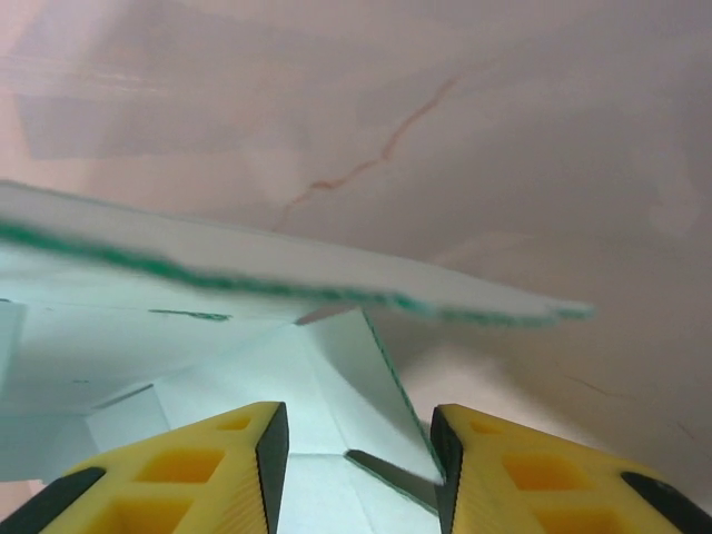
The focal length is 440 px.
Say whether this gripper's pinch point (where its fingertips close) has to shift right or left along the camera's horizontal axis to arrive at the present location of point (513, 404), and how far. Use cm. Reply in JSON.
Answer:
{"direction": "right", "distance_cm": 3.4}

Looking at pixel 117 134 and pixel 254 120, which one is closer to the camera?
pixel 254 120

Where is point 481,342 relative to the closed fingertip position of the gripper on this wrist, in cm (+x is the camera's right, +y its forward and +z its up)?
(2.7, 0.5, 1.7)

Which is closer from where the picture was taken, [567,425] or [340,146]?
[567,425]

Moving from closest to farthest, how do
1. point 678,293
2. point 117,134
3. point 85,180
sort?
point 678,293 < point 117,134 < point 85,180

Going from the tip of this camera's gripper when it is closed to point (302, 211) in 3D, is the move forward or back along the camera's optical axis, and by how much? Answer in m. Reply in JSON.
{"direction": "forward", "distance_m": 0.033}

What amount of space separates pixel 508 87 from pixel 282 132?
0.07 metres

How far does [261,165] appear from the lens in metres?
0.13

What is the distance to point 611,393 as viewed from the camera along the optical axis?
0.273 ft

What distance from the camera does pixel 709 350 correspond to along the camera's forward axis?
2.82 inches

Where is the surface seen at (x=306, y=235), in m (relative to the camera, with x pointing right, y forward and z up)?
(-0.014, 0.127, 0.009)

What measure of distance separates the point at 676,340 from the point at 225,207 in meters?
0.13

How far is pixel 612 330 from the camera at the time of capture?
81mm

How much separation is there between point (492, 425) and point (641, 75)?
0.209 feet

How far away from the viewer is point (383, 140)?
10.3cm

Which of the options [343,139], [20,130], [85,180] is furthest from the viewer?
[20,130]

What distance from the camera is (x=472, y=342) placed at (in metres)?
0.10

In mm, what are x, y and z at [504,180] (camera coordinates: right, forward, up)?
(30, 87, 17)

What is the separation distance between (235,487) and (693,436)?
3.06 inches

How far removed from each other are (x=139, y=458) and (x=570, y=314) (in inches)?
3.14

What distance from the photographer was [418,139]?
0.10m

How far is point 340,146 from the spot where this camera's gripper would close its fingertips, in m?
0.07

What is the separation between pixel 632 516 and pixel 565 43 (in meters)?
0.07

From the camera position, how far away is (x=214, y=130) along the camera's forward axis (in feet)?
0.47

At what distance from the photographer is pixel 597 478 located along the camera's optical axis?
0.203 ft

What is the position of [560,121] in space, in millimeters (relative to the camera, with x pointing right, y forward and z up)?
(37, 78, 26)

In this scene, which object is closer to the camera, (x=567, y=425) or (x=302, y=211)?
(x=567, y=425)
